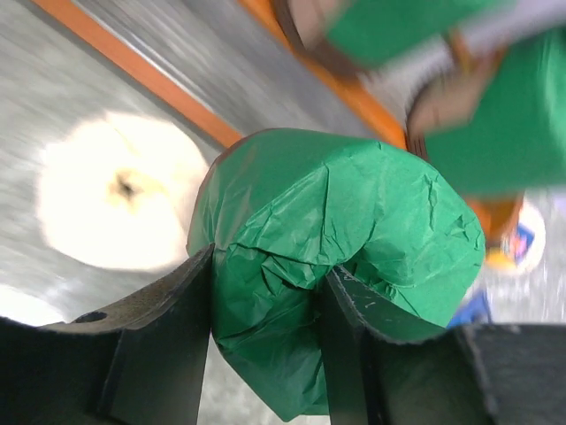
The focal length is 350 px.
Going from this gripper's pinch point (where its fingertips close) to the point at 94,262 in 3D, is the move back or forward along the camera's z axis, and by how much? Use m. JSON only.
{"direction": "forward", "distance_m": 0.080}

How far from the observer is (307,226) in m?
0.11

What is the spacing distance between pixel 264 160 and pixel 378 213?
0.05 m

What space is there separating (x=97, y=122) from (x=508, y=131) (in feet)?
0.89

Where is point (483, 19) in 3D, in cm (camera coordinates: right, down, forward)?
(11.1, -10.8, 18.9)

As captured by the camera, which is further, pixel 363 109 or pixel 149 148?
pixel 363 109

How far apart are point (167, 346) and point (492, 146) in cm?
24.1

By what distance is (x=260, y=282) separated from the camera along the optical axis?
4.49 inches

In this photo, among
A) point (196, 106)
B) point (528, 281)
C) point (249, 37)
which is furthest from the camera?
point (528, 281)

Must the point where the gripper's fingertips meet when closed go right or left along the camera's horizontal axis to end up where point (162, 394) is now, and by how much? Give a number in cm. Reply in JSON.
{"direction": "left", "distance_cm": 2.1}

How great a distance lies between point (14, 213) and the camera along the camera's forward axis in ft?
0.98

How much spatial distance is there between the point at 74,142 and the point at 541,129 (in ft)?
0.96

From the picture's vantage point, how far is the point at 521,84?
0.689ft

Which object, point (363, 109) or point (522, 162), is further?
point (363, 109)

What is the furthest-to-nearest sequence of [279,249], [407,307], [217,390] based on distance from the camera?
1. [217,390]
2. [407,307]
3. [279,249]

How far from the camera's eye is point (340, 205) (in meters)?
0.12

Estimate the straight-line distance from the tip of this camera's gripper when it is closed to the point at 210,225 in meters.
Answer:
0.03

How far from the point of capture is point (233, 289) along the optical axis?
0.371 feet

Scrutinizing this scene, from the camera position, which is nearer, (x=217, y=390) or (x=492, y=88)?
(x=492, y=88)

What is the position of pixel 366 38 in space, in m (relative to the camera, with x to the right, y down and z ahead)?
(0.051, -0.107, 0.209)

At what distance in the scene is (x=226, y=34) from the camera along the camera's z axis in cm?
39.1

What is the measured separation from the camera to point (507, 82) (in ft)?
0.71

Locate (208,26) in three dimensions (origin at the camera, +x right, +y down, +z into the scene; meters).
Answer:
(-0.082, -0.209, 0.381)

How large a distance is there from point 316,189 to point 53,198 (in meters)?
0.19

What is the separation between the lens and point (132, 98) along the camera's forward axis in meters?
0.34

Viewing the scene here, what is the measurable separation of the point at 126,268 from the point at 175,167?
7.9cm

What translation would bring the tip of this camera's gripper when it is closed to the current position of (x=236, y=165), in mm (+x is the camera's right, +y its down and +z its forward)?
(-14, -39, 3)
